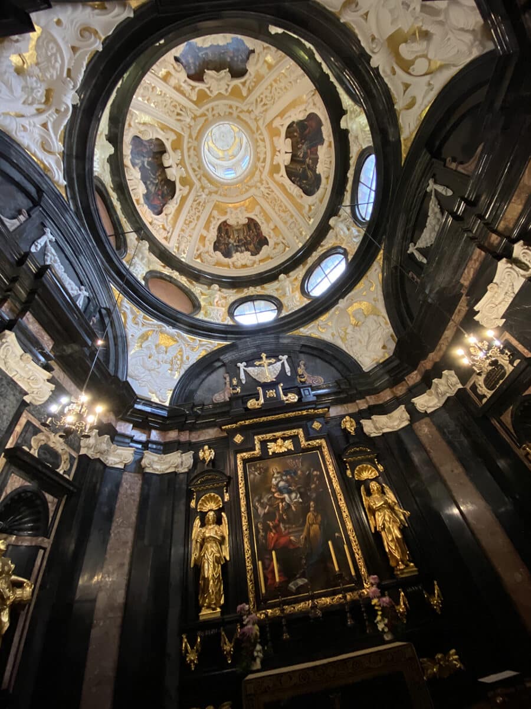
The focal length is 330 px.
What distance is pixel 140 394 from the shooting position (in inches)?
417

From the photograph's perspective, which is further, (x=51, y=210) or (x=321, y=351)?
(x=321, y=351)

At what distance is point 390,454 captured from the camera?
941 centimetres

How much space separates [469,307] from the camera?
739cm

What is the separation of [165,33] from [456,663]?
15.9 meters

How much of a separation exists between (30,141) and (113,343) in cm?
507

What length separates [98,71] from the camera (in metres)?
8.18

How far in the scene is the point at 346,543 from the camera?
8.02m

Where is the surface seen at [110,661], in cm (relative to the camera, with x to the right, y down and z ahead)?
(-292, 575, 626)

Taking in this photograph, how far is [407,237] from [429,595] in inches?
338

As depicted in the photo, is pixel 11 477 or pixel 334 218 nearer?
pixel 11 477

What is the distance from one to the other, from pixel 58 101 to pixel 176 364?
304 inches

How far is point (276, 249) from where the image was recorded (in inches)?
579

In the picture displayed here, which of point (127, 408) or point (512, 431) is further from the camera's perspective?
point (127, 408)

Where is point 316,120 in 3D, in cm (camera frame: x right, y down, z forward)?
(186, -852, 1219)

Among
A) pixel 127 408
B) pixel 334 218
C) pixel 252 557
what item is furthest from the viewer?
pixel 334 218

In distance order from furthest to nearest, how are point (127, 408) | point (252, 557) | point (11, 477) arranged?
point (127, 408) → point (252, 557) → point (11, 477)

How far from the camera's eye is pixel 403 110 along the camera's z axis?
7.93 m

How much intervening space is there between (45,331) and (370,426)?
8.73 m

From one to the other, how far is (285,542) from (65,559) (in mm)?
4726

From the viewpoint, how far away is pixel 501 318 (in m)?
6.43

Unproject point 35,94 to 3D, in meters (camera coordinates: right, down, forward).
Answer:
(-4.73, -5.35, 6.86)

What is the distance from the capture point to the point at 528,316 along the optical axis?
5867mm
